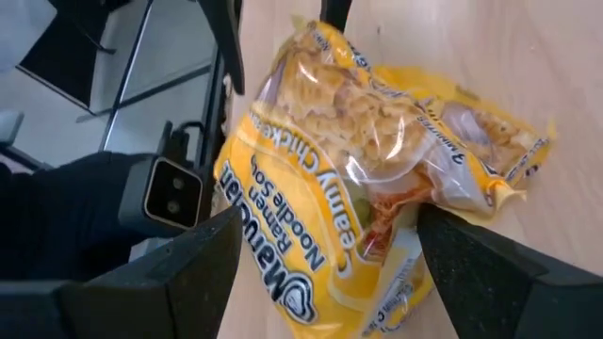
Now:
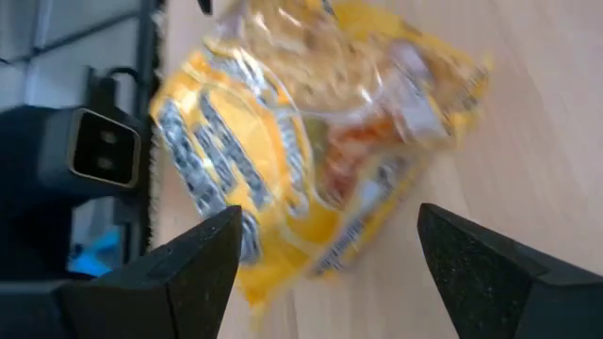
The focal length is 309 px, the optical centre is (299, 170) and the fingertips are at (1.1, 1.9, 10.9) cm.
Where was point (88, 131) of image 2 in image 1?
[161, 177]
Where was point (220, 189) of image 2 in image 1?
[278, 249]
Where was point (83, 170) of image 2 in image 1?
[155, 213]
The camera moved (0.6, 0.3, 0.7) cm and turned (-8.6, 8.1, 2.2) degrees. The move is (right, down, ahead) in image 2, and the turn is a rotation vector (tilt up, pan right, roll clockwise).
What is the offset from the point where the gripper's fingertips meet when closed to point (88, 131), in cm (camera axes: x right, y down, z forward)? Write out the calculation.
Match in image 1: (161, 177)
Lens distortion: small, but the point shifts too little to triangulate reliably
Depth: about 18.2 cm
Right of the camera: about -12.6 cm
Down from the camera: about -2.3 cm
From the fingertips = (right, down, depth) - fingertips = (-12.6, -2.3, 18.2) - (1.1, 1.9, 10.9) = (-13.7, -4.2, 7.3) cm
Between the fingers? no
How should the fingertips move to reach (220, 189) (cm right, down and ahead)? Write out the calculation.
Match in image 1: (278, 249)
Lens distortion: small
With the camera's turn undone = (278, 249) rotated by (8.6, -8.1, -2.2) degrees = (237, 204)
Shift in x = 237 - 220 = 17 px
Pixels from centre = 237 - 299 = -62 px
Depth = (focal length * move right - pixels from centre * move ahead) / shift = (309 * 0.6 - (-62) * 0.7) / 17 = (185.4 - (-43.4)) / 17 = 228.8 / 17 = 13.5 cm
Right of the camera = (x - centre x) * depth / focal length = (220 - 299) * 13.5 / 309 = -3.5 cm
Down from the camera = (y - centre y) * depth / focal length = (189 - 170) * 13.5 / 309 = 0.8 cm
From the fingertips = (right, down, depth) - fingertips = (-3.5, 0.8, 13.5) - (1.1, 1.9, 10.9) = (-4.6, -1.1, 2.6) cm
Between the fingers? no
